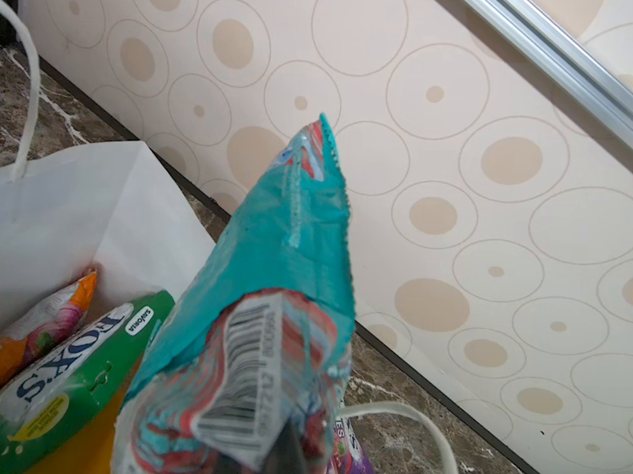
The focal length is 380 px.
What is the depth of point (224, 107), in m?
0.544
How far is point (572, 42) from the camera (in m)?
0.327
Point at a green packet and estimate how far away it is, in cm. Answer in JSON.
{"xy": [49, 402], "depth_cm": 23.0}
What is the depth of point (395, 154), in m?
0.482
